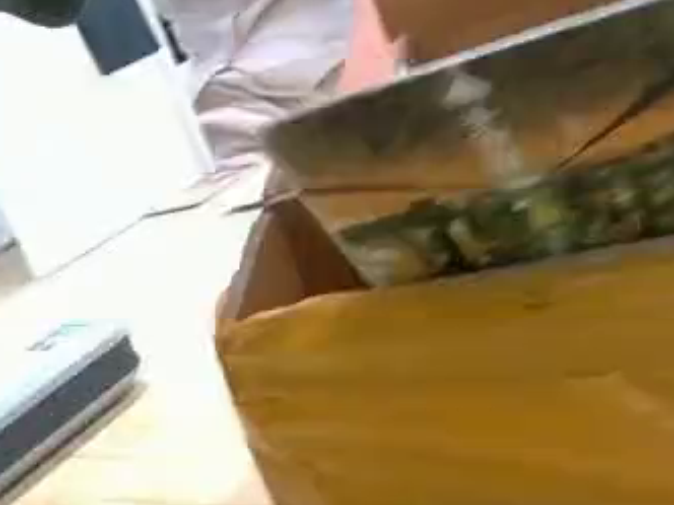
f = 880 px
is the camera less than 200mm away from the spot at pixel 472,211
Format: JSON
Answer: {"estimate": true}
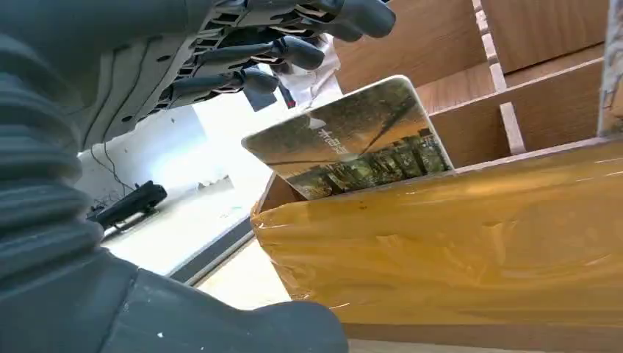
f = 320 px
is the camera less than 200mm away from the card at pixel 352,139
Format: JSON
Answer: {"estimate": true}
